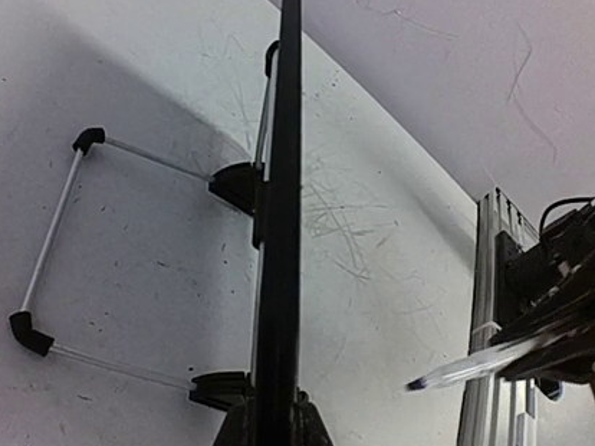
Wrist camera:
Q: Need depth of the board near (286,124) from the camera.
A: Approx. 10.1cm.
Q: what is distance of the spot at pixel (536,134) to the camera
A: Approx. 65.6cm.
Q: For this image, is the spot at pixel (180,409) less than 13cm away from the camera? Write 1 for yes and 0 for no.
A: 0
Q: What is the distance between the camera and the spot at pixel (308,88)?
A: Approx. 56.6cm.
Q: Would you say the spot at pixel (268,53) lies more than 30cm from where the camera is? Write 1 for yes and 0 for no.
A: 1
